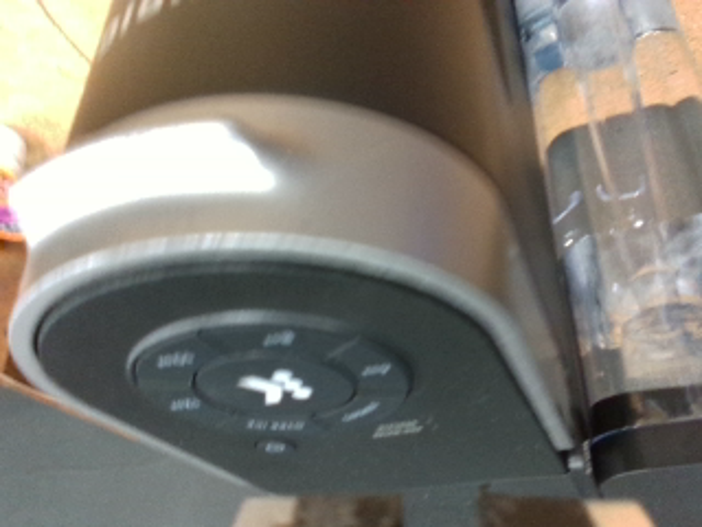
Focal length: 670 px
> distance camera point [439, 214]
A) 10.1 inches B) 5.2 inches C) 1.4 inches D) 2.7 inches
B)
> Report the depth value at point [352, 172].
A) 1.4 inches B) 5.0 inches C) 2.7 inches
B)
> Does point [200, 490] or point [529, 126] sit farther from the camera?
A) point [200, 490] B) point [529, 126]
A)
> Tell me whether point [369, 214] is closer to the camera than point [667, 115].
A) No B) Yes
B)
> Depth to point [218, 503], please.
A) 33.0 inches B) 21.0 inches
B)
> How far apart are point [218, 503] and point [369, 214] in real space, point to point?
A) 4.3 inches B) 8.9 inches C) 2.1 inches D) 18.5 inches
D)
